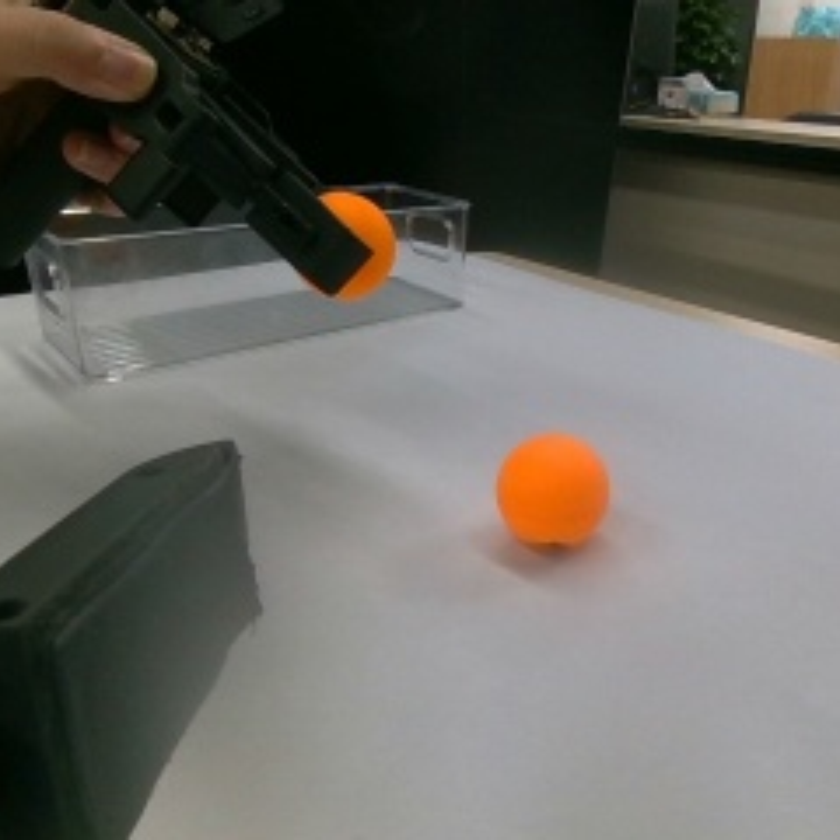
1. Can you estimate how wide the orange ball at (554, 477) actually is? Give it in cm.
~3.6 centimetres.
